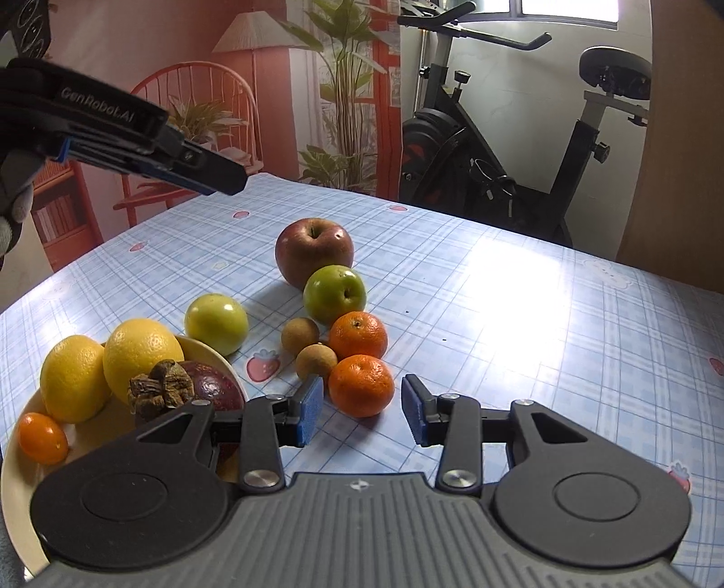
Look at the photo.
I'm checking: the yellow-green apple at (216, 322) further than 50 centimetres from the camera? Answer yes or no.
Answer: No.
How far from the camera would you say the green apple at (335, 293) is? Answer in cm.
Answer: Roughly 23.0 centimetres.
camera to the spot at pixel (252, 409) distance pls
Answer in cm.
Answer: Roughly 8.8 centimetres.
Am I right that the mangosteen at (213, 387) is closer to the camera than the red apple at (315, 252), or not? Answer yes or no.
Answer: Yes.
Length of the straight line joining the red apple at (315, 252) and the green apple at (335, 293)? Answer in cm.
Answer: Roughly 4.7 centimetres.
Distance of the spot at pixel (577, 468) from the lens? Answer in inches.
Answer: Roughly 2.0 inches.
